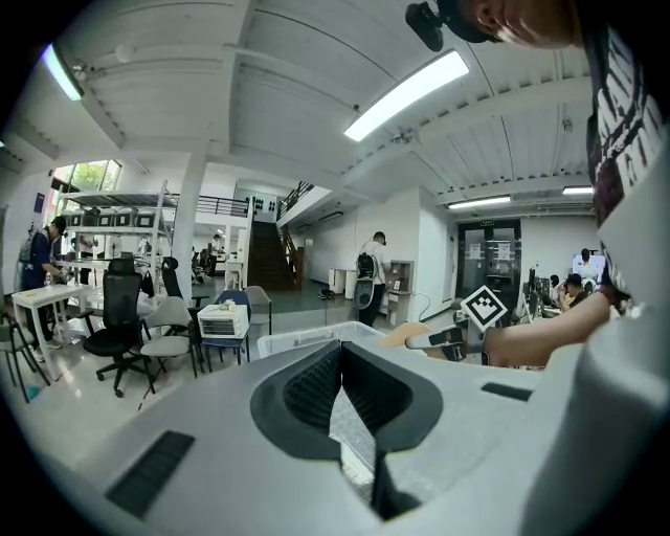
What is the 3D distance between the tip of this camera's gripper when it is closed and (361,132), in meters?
1.750

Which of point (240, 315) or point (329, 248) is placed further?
point (329, 248)

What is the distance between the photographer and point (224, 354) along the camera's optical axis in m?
1.564

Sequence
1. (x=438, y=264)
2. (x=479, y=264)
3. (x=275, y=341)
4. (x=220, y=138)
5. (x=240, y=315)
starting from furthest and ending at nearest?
1. (x=479, y=264)
2. (x=438, y=264)
3. (x=220, y=138)
4. (x=240, y=315)
5. (x=275, y=341)

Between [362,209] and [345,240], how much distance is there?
3.247 feet

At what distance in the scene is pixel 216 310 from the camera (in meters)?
1.241

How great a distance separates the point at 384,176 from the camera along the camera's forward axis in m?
2.652

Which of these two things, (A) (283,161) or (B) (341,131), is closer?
(B) (341,131)

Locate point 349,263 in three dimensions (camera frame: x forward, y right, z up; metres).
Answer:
(4.391, 0.334, 0.076)

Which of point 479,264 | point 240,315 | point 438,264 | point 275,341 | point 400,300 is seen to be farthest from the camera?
point 479,264

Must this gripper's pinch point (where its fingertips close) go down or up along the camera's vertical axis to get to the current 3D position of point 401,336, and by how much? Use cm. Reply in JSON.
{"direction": "down", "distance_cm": 9.2}

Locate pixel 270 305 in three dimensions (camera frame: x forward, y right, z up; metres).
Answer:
(1.928, -0.864, -0.510)

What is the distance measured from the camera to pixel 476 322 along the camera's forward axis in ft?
0.686

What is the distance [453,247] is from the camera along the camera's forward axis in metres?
3.988

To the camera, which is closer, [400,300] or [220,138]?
[220,138]

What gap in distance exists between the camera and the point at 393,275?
3099 millimetres

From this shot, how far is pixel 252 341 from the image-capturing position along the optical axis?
6.366 feet

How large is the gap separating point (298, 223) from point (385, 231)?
131.76 inches

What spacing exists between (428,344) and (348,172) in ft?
9.903

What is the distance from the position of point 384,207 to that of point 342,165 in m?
1.455

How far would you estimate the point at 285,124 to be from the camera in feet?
4.976

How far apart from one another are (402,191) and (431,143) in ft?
4.676

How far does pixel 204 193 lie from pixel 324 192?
19.283 feet

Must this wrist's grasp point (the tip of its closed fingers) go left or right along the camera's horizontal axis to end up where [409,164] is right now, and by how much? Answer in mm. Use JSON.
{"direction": "right", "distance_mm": 1177}

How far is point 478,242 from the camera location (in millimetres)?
3700

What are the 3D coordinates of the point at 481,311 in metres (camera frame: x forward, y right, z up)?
(0.214, 0.252, -0.080)

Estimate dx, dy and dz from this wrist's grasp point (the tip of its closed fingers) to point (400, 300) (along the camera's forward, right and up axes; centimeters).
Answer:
(261.1, 114.1, -58.5)
